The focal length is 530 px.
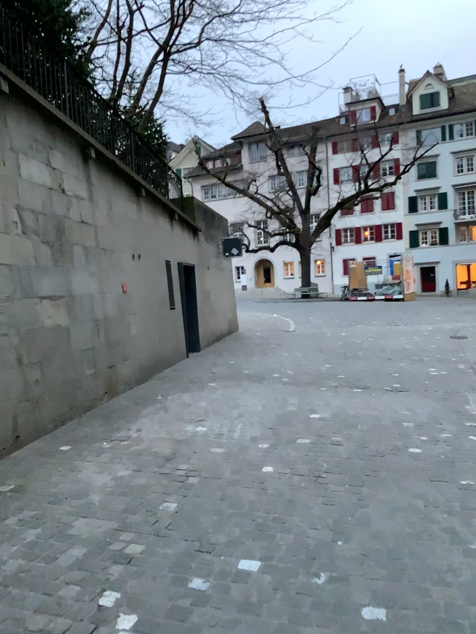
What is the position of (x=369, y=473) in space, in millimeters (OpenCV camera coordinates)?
(929, 1144, 3715)

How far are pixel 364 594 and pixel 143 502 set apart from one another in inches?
59.2

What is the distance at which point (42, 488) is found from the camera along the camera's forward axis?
3566 mm

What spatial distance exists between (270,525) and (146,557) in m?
0.71

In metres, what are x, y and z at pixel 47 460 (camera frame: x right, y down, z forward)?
(-1.48, 1.17, 4.12)

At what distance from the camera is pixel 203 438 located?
15.2ft

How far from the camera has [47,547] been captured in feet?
8.98

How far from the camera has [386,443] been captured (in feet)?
14.3

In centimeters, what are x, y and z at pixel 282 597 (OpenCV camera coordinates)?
(19, 122, 226)

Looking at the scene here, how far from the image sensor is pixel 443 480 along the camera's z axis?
3.55 meters

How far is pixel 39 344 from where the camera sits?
498 cm

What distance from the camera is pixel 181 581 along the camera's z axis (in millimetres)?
2379

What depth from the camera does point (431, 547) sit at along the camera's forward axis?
8.70ft

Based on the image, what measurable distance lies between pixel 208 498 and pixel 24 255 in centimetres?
292

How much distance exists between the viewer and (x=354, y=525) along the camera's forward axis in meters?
2.92

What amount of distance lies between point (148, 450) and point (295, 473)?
1247 mm
